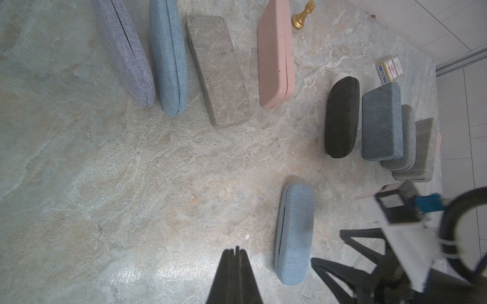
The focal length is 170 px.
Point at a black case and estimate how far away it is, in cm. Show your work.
Pixel: (341, 118)
Edges: (339, 157), (344, 77)
Size in the image = √((344 − 339)² + (157 − 77)²) = 80 px
Actual size ≈ 16.0 cm
Depth = focal length × actual size / size in the image = 170 × 16.0 / 80 = 34.0 cm
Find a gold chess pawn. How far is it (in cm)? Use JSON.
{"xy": [303, 15], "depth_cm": 35.5}
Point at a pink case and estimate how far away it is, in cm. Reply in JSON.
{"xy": [276, 53], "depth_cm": 26.4}
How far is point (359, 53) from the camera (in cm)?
44.9
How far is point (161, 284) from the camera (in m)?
0.233
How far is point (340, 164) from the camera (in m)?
0.384
